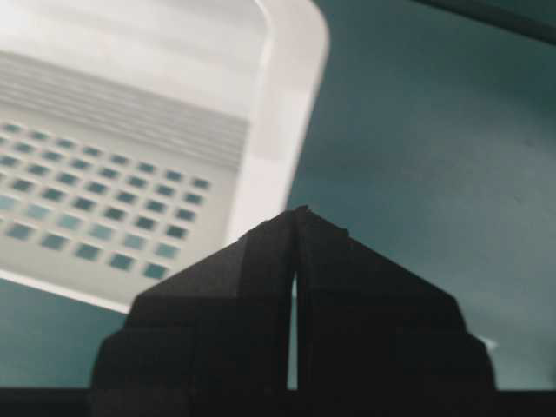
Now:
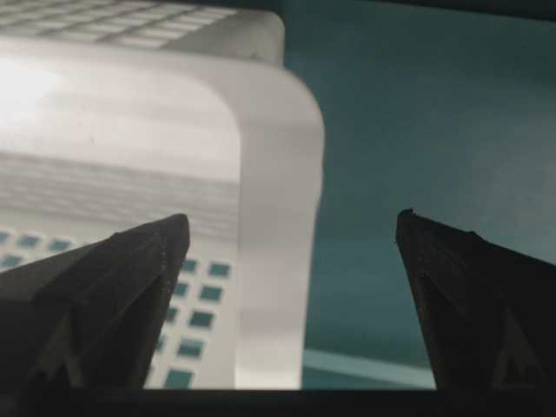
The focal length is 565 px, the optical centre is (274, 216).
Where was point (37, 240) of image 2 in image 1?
[45, 136]
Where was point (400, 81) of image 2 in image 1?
[369, 50]
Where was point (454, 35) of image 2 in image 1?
[416, 21]
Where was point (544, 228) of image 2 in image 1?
[460, 187]
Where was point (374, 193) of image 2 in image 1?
[335, 140]
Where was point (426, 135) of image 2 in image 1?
[382, 97]
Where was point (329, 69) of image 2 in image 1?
hidden
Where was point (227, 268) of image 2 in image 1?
[206, 184]
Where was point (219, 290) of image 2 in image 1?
[198, 199]
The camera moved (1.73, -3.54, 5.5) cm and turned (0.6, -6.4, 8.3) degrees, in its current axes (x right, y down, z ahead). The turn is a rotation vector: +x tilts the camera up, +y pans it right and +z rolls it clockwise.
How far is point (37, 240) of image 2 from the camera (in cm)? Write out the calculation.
Match in image 1: (45, 136)
Lens distortion: small
Without the rotation = (45, 136) rotated by (-0.6, 6.4, -8.3) degrees = (107, 173)
Disparity in x = 107 - 37 = 70 px
Pixels from centre = 107 - 274 = -167 px
Depth = (focal length × move right - pixels from centre × move ahead) / disparity = (565 × 1.73 - (-167) × 5.5) / 70 = (977.45 - (-918.5)) / 70 = 1895.95 / 70 = 27.1 cm
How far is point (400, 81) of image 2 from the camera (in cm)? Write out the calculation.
Match in image 1: (369, 50)
Lens distortion: small
Without the rotation = (369, 50) rotated by (-0.6, 6.4, -8.3) degrees = (409, 36)
Disparity in y = 36 - 81 = -45 px
Pixels from centre = 36 - 216 = -180 px
Depth = (focal length × move down - pixels from centre × move ahead) / disparity = (565 × (-3.54) - (-180) × 5.5) / (-45) = (-2000.1 - (-990)) / (-45) = -1010.1 / (-45) = 22.4 cm
